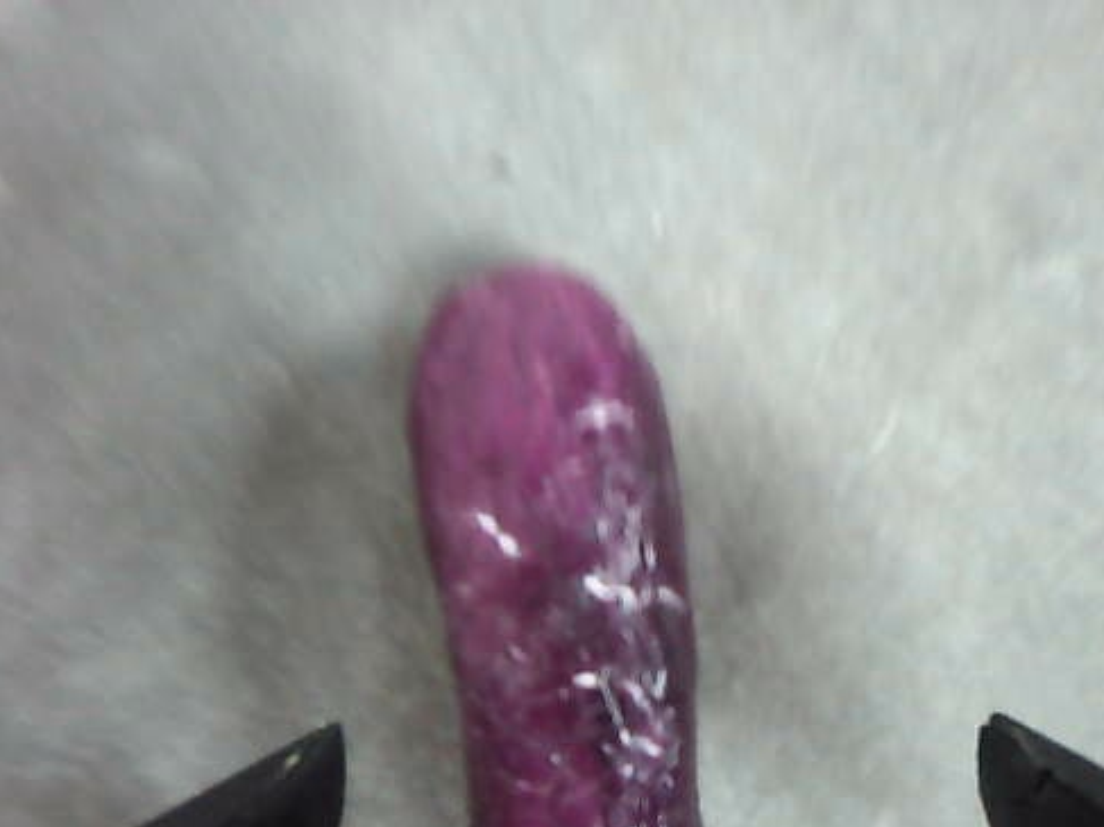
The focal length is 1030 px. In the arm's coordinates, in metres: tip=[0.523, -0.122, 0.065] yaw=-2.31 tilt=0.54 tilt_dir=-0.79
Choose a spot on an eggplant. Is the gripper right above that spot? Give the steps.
Eggplant: at (581, 728)
Spot straight below the gripper: (663, 752)
Error right in the picture ≈ -0.011 m
Error up in the picture ≈ 0.003 m
Picture right, in the arm's axes = (cos(yaw), sin(yaw)) = (cos(-2.31), sin(-2.31)) = (-0.674, -0.739)
Picture up, in the arm's axes = (-sin(yaw), cos(yaw)) = (0.739, -0.674)
Move = error right × picture right + error up × picture up = -0.011 × (-0.674, -0.739) + 0.003 × (0.739, -0.674) = (0.010, 0.006) m
Target = tip + move = (0.523, -0.122) + (0.010, 0.006) = (0.533, -0.116) m
Length of the move = √(0.010² + 0.006²) = 0.012 m
Lined up (within 0.02 m)? 0.012 < 0.02, so yes
